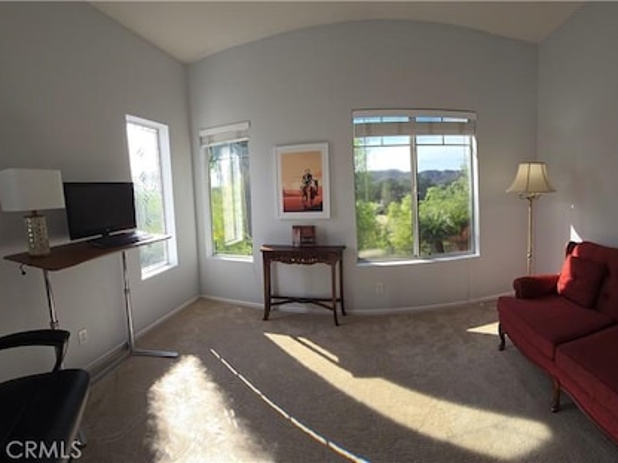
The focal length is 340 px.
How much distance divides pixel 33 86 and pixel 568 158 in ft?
14.1

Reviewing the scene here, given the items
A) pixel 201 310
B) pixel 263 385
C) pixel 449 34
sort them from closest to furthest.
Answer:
1. pixel 263 385
2. pixel 449 34
3. pixel 201 310

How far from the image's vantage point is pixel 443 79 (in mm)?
3315

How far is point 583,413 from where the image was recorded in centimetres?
175

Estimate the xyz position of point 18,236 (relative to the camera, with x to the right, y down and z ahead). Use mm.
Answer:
(-1802, 32, 2380)

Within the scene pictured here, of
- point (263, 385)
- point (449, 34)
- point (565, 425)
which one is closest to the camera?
point (565, 425)

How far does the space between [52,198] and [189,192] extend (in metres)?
1.93

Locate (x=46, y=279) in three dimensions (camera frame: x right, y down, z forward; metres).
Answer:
(-1.55, 0.29, 2.25)

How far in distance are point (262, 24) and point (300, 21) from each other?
1.21 ft

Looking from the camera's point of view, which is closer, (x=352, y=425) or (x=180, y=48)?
(x=352, y=425)

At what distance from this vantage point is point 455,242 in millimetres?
3601

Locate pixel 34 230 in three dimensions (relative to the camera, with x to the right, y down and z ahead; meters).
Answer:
(-1.57, 0.00, 2.18)

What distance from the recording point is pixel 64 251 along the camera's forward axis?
2.39 metres

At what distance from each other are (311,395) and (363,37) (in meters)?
3.21

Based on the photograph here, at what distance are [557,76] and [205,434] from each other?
13.6ft

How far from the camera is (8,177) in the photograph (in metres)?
2.04

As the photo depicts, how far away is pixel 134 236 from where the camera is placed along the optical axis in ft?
9.27

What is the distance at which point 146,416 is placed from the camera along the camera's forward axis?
84.3 inches

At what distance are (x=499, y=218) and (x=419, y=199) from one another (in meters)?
0.92

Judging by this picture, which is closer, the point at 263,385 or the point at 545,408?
the point at 545,408

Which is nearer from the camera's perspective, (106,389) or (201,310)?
(106,389)

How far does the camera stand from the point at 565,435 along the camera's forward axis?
1.64 m

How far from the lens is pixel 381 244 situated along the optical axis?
3591 mm
